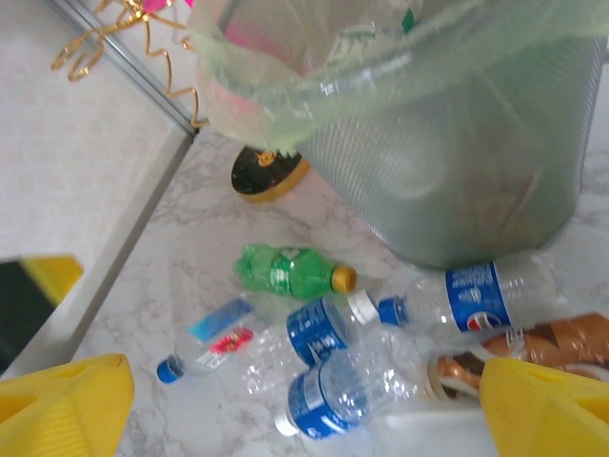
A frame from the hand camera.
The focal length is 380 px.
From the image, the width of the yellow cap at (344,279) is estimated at 1.1 inches.
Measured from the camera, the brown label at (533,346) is 10.7 inches away.
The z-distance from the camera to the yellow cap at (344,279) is 15.9 inches.
